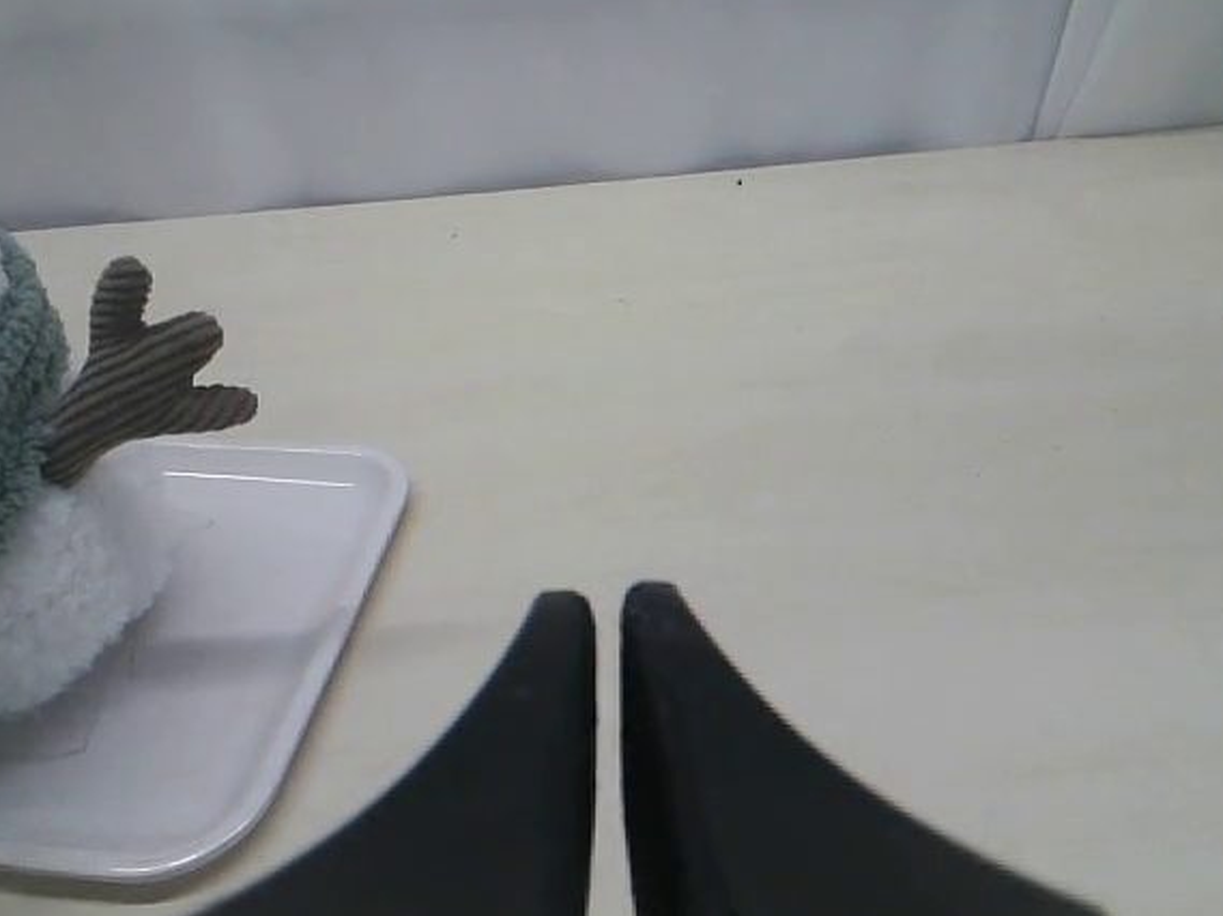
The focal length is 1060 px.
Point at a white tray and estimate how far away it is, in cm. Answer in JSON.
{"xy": [149, 770], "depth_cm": 33.1}
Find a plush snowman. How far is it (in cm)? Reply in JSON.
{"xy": [31, 534], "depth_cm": 30.3}
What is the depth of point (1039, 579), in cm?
37.7
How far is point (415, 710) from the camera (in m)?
0.344
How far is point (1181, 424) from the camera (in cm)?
44.5
